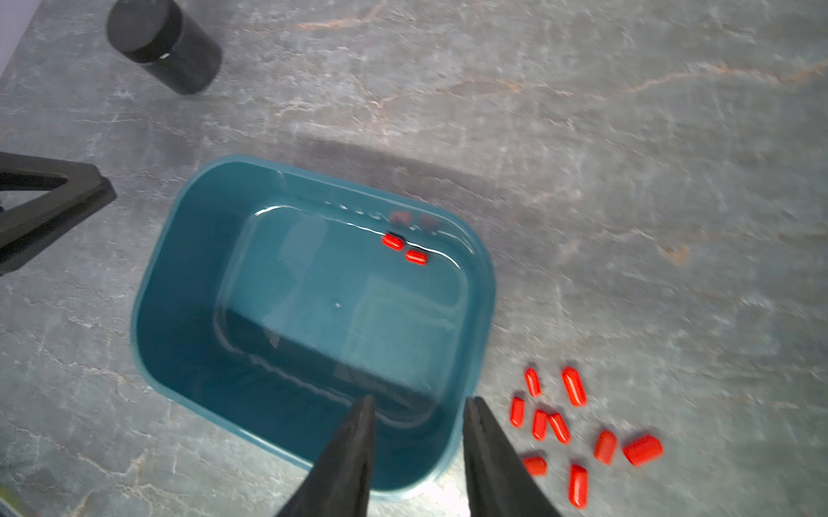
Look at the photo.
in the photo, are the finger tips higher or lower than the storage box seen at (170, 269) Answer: Lower.
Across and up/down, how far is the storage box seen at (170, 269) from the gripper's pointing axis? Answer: 19.0 cm to the left; 2.3 cm down.
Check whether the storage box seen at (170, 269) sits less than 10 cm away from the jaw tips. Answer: No.
